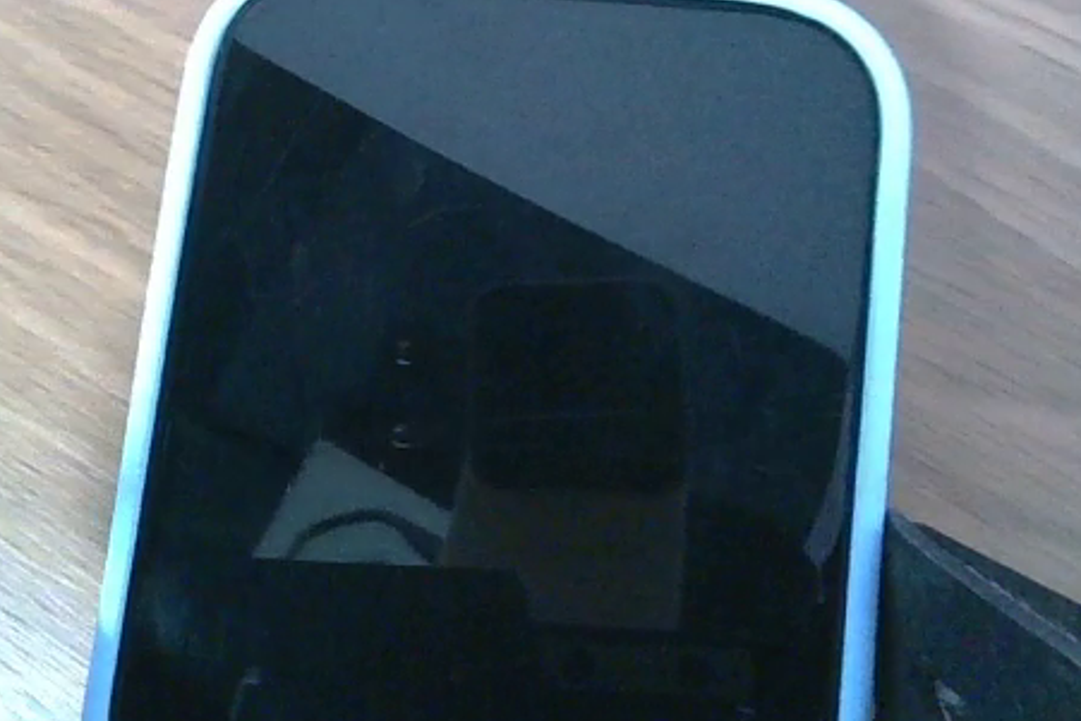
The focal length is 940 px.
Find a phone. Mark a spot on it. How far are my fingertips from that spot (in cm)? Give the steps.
Where the fingertips would meet: at (413, 584), depth: about 9.6 cm
Phone: at (497, 523), depth: about 9.2 cm
Ahead = object depth - fingertip depth = 9.2 - 9.6 = -0.4 cm
Right of the fingertips: about 0.8 cm
Down from the fingertips: about -0.7 cm
Straight-line distance = sqrt(ahead^2 + right^2 + down^2) = sqrt((-0.4)^2 + 0.8^2 + (-0.7)^2) = 1.1 cm
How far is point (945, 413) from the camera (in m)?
0.097
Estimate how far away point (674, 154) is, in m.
0.092
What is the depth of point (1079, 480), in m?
0.094
